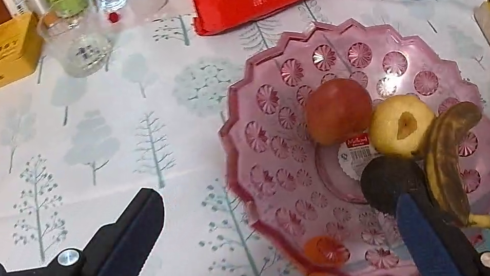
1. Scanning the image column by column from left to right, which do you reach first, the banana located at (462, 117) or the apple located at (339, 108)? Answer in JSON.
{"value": "the apple"}
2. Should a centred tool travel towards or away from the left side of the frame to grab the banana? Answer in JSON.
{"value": "away from"}
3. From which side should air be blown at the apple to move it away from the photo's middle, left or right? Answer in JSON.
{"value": "left"}
